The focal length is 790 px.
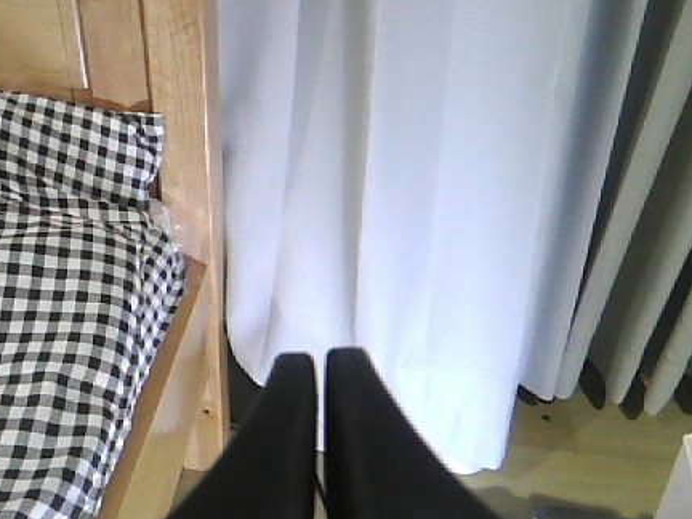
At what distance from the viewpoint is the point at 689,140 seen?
3.559 ft

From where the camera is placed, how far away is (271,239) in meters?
1.021

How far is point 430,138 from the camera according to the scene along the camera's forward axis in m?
0.939

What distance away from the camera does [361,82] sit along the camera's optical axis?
869mm

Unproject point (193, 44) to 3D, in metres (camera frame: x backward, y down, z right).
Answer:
(-0.791, -0.219, -0.155)

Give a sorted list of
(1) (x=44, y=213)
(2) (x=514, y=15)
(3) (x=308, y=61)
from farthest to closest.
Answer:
1. (3) (x=308, y=61)
2. (2) (x=514, y=15)
3. (1) (x=44, y=213)

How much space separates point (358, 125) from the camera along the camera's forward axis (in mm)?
902

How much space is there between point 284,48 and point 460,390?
524 mm

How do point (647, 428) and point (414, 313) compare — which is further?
point (647, 428)

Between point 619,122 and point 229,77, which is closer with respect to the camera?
point 229,77

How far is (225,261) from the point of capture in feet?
3.353

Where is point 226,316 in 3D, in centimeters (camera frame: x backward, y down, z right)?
(-105.9, 7.6, -15.9)

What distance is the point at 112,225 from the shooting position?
31.30 inches

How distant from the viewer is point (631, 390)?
1.375 metres

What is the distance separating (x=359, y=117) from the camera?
0.893 metres

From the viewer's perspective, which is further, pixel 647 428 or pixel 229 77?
pixel 647 428

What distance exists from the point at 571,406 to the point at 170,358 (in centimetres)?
80.1

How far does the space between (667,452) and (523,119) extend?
69.1cm

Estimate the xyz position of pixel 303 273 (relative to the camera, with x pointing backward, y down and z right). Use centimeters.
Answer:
(-102.7, 1.8, -5.5)

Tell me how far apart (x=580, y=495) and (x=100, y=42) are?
0.947m

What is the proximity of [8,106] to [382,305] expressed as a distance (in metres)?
0.500

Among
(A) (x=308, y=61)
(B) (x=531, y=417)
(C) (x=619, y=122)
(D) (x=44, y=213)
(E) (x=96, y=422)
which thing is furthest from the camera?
(B) (x=531, y=417)

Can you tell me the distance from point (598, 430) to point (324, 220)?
2.139ft
